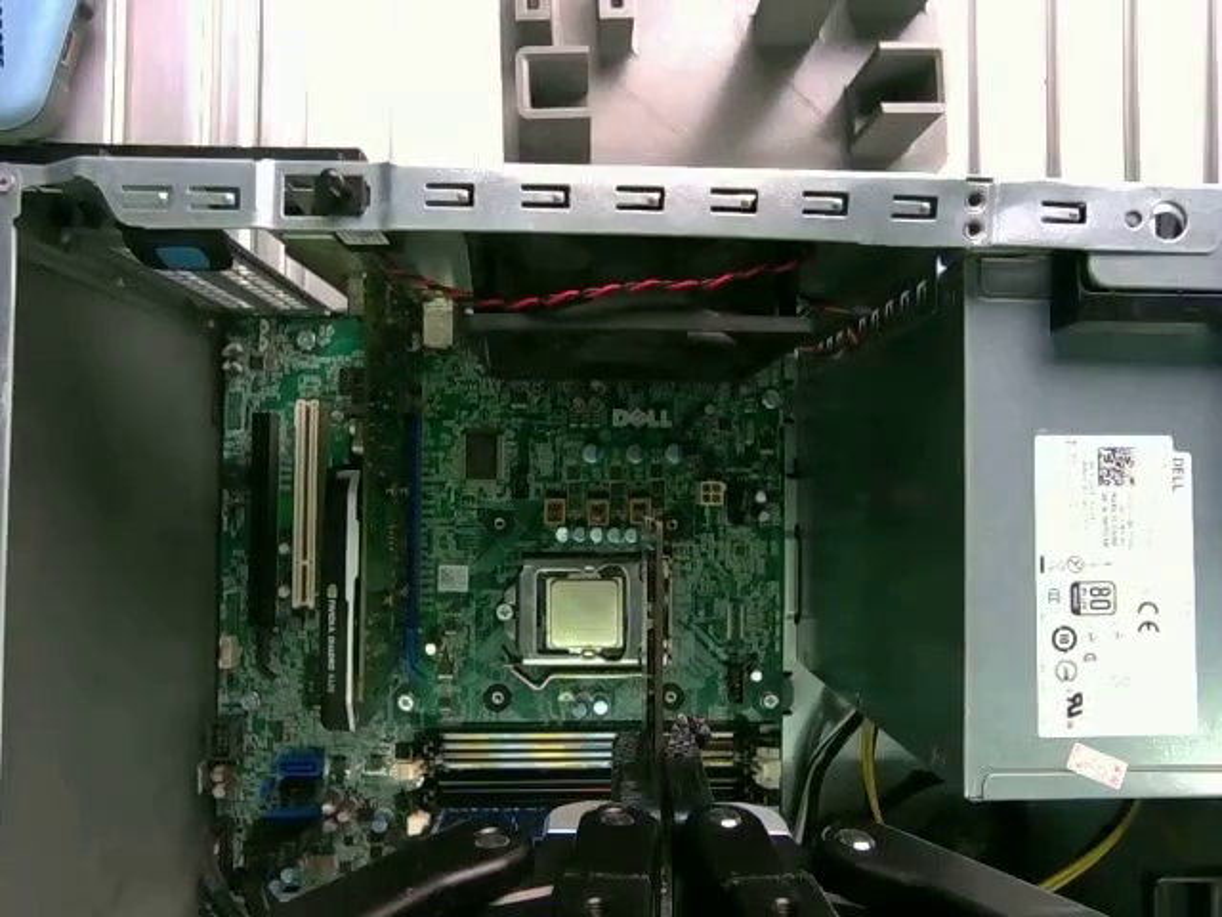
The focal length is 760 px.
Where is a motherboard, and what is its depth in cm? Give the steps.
Location: (455, 543)
Opposite edges: (219, 589), (781, 593)
Span in the image = √((781 - 219)² + (593 - 589)²) = 562 px
Real span ≈ 24.3 cm
Depth = focal length × real span / span in the image = 760 × 24.3 / 562 = 32.9 cm
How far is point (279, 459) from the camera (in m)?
0.324
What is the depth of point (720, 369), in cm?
26.8
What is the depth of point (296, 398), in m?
0.326
